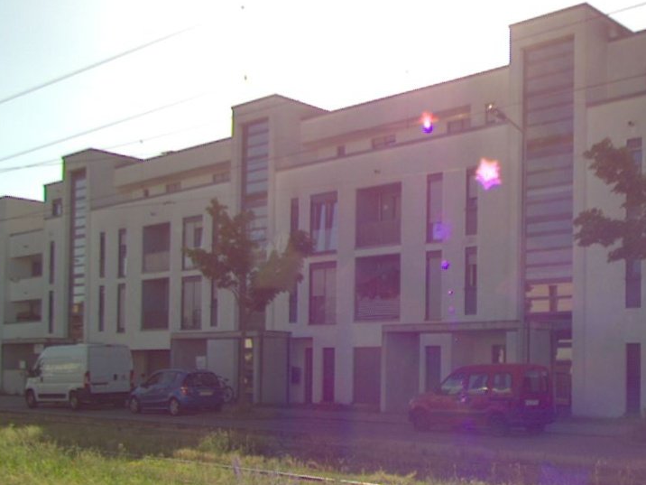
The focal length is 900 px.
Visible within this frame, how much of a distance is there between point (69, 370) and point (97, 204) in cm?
1792

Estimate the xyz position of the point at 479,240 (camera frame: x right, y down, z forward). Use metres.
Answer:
(5.57, -0.08, 31.55)

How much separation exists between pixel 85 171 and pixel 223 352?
1587 centimetres

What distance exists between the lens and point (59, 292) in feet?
175

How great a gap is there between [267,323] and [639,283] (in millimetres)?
17732

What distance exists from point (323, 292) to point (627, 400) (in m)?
14.6

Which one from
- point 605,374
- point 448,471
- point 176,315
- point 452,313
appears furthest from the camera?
point 176,315

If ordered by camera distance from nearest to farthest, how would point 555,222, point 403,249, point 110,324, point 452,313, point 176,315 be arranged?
point 555,222 < point 452,313 < point 403,249 < point 176,315 < point 110,324

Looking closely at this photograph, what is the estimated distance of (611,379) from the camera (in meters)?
27.0

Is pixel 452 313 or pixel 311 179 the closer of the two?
pixel 452 313

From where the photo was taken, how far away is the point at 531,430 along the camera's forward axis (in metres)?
21.8

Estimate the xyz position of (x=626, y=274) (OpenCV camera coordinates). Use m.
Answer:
(9.48, 0.90, 27.18)

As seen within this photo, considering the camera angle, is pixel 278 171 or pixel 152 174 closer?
pixel 278 171

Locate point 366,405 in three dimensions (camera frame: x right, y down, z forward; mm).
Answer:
(1743, 6173, 35090)

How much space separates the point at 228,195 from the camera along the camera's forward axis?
42701 millimetres

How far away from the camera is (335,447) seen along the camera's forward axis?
17.7 meters

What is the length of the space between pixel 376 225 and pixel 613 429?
49.2 feet

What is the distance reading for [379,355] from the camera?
29993mm

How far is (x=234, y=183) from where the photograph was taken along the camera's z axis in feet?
139

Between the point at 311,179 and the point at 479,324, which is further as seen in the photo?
the point at 311,179

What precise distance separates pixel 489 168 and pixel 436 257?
12.4 feet

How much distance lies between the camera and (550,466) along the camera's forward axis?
14.0 metres

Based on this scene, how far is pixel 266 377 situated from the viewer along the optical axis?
35.2 metres
